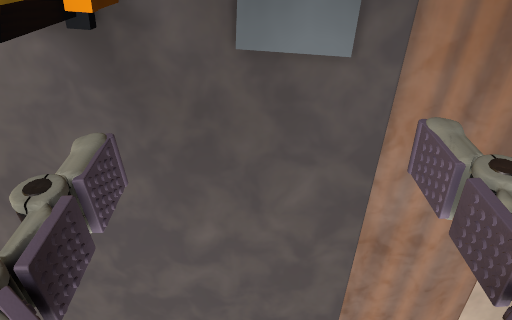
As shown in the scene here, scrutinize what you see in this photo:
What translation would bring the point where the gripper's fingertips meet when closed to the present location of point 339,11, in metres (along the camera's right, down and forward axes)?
(0.065, -0.118, 0.171)

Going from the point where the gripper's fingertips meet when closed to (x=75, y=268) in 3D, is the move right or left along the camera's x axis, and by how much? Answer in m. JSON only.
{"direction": "left", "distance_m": 0.054}

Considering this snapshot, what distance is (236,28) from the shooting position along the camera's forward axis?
0.321 metres

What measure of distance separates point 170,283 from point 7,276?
430 millimetres

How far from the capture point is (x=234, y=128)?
377 millimetres

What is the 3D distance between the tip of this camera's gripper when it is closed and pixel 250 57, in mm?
221

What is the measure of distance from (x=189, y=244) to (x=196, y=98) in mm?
186

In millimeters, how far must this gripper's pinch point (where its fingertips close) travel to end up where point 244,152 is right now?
251

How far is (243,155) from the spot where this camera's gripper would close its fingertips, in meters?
0.253

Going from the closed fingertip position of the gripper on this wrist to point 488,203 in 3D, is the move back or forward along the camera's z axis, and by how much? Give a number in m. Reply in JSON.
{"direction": "back", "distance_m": 0.045}

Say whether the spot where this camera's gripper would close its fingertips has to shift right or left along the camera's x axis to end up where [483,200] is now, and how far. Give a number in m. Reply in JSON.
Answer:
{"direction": "right", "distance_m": 0.055}

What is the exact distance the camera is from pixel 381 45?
0.332 metres

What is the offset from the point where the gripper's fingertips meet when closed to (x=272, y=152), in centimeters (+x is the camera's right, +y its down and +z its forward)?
(1.3, -0.4, 24.9)

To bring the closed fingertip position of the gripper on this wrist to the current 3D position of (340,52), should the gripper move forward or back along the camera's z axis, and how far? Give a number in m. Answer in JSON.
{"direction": "forward", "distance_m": 0.187}

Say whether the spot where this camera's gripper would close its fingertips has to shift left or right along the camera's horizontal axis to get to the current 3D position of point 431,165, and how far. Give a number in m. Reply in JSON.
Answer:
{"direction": "right", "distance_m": 0.054}

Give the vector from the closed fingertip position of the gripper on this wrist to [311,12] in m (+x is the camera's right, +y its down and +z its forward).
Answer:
(0.042, -0.118, 0.172)

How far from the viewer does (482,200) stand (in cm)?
9.8

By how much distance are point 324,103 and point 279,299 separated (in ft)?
0.896

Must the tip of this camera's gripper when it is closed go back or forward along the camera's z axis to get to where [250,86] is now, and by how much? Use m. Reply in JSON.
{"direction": "forward", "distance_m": 0.216}

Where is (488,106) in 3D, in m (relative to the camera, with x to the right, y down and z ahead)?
(0.228, -0.053, 0.373)
